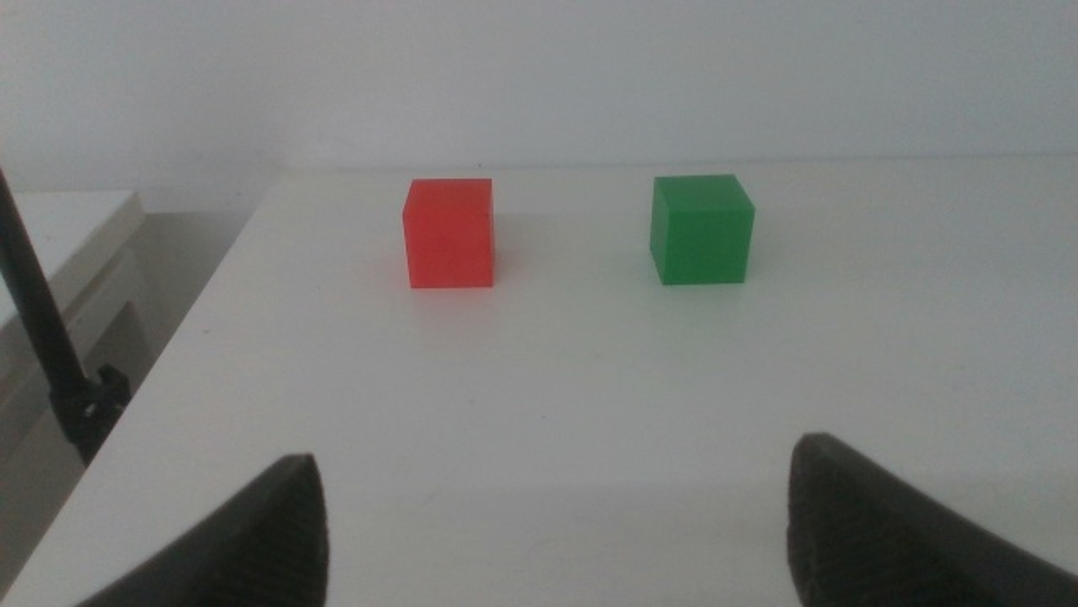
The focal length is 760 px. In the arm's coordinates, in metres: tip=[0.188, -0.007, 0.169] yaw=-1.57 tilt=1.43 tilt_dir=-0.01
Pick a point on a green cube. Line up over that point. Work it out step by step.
Green cube: at (701, 204)
Going straight down, the gripper lands: below the picture
Gap right in the picture ~ 0.093 m
Gap up in the picture ~ 0.328 m
Picture right, in the arm's axes = (cos(yaw), sin(yaw)) = (cos(-1.57), sin(-1.57)) = (0.001, -1.000)
Picture up, in the arm's axes = (-sin(yaw), cos(yaw)) = (1.000, 0.001)
Move = gap right * picture right + gap up * picture up = 0.093 * (0.001, -1.000) + 0.328 * (1.000, 0.001) = (0.328, -0.093) m
New position = tip + move = (0.188, -0.007) + (0.328, -0.093) = (0.516, -0.100) m
Distance to move = sqrt(0.328**2 + (-0.093)**2) = 0.341 m
Lined up already (within 0.02 m)? 0.341 >= 0.02, so no
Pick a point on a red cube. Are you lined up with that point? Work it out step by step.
Red cube: at (450, 203)
Going straight down, the gripper lands: below the picture
Gap right in the picture ~ -0.055 m
Gap up in the picture ~ 0.334 m
Picture right, in the arm's axes = (cos(yaw), sin(yaw)) = (cos(-1.57), sin(-1.57)) = (0.001, -1.000)
Picture up, in the arm's axes = (-sin(yaw), cos(yaw)) = (1.000, 0.001)
Move = gap right * picture right + gap up * picture up = -0.055 * (0.001, -1.000) + 0.334 * (1.000, 0.001) = (0.334, 0.055) m
New position = tip + move = (0.188, -0.007) + (0.334, 0.055) = (0.522, 0.048) m
Distance to move = sqrt(0.334**2 + 0.055**2) = 0.338 m
Lined up (within 0.02 m)? 0.338 >= 0.02, so no
